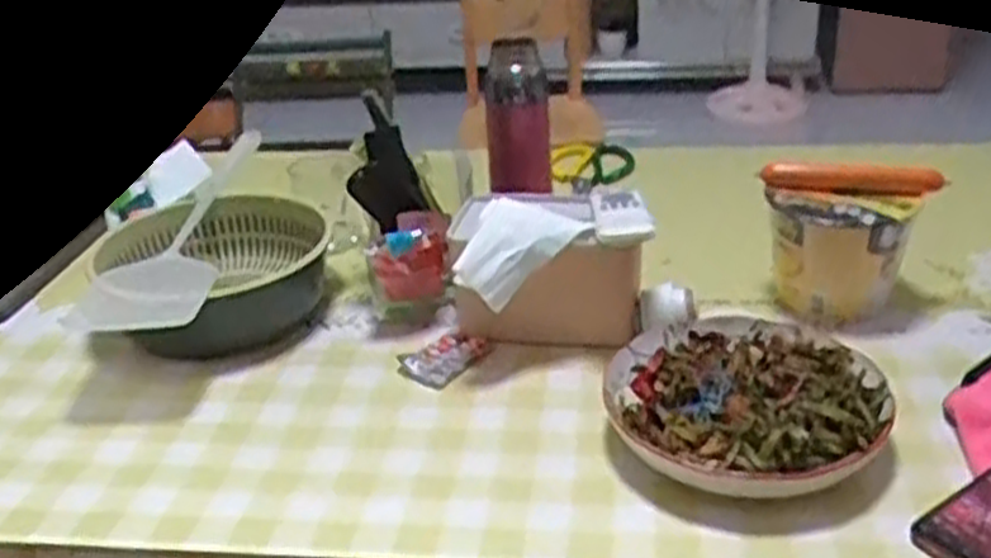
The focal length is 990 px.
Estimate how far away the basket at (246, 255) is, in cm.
97.8
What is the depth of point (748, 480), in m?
0.738
